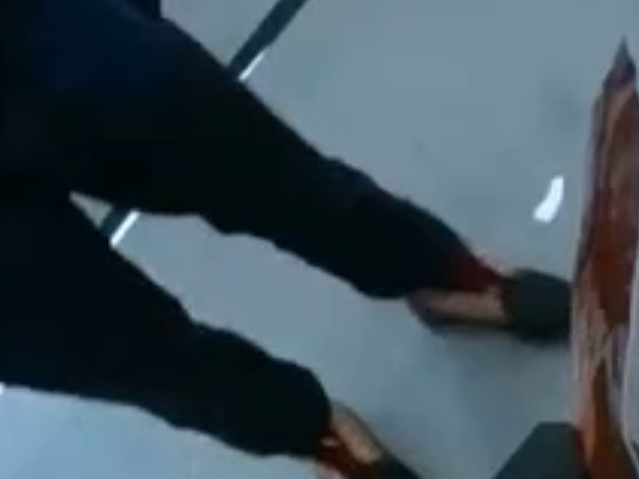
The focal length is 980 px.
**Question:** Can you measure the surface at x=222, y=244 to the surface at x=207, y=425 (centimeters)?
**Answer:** Around 65 centimetres, point to point.

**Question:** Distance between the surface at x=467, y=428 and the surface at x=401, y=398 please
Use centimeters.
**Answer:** About 12 centimetres.

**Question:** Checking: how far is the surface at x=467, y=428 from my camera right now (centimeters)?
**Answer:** Estimated at 136 centimetres.

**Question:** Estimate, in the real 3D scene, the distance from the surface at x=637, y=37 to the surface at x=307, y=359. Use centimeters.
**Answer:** Roughly 76 centimetres in a straight line.

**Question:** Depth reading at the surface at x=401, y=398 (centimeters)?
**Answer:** Somewhere near 145 centimetres.

